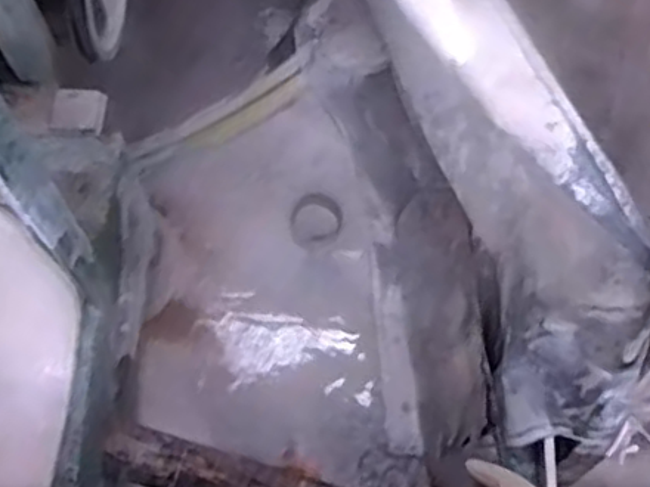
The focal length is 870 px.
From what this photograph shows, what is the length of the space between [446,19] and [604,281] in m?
0.287

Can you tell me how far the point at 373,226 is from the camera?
4.597 ft

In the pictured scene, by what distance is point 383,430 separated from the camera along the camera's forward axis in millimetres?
1331

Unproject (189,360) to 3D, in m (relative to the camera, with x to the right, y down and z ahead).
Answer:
(-0.206, 0.175, 1.364)

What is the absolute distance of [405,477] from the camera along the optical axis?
131.0 cm

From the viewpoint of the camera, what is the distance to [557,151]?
0.756 meters

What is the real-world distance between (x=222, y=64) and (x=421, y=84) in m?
0.535

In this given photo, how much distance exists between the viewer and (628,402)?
32.59 inches

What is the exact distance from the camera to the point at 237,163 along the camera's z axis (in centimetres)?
141.6

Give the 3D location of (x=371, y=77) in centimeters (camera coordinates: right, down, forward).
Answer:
(7.6, -27.1, 137.7)

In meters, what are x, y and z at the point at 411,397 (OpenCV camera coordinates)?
(0.133, 0.229, 1.351)

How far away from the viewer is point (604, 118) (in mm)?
1006

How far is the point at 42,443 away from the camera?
908mm

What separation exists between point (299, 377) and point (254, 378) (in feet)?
0.224

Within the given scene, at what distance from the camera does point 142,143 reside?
1399mm
